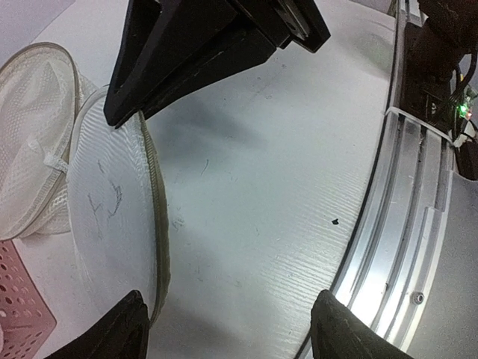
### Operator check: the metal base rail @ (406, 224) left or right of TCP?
right

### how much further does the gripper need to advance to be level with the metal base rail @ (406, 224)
about 3.5 inches

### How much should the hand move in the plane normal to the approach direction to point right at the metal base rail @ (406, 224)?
6.1 inches right and 1.3 inches down

